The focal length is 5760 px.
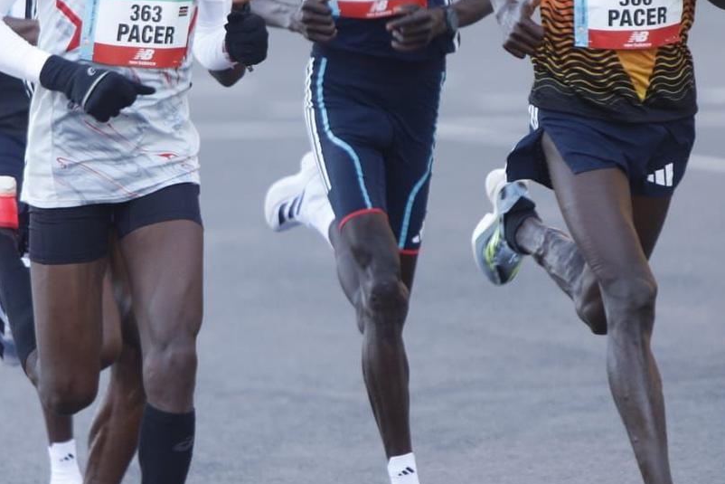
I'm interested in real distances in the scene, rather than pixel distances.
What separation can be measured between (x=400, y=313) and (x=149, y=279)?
5.05 ft

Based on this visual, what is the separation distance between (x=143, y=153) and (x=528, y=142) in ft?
5.65

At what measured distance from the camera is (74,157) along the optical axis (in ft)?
39.4

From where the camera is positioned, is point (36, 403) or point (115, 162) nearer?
point (115, 162)

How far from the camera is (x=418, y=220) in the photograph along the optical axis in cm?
1399

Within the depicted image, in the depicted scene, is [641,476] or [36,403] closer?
[641,476]

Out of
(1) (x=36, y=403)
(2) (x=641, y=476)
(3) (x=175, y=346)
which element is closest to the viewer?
(3) (x=175, y=346)

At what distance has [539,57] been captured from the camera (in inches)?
525

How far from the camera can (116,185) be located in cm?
1201

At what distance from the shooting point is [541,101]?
524 inches

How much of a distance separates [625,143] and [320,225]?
101cm

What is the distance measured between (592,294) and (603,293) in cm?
50

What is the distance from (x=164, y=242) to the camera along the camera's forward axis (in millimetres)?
11957

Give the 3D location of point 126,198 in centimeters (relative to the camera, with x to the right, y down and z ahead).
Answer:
(-49, -9, 1204)

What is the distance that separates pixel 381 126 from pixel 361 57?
0.18 m

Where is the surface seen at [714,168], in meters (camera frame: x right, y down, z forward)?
(1.68, -0.35, 27.52)

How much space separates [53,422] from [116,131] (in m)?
1.97

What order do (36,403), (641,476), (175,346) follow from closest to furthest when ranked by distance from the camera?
(175,346)
(641,476)
(36,403)

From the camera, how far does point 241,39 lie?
41.0ft

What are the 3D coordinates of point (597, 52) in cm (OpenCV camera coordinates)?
(54, -44, 1324)

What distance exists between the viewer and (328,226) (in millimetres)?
13794

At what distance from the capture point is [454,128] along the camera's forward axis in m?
30.8

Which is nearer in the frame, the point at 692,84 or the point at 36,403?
the point at 692,84
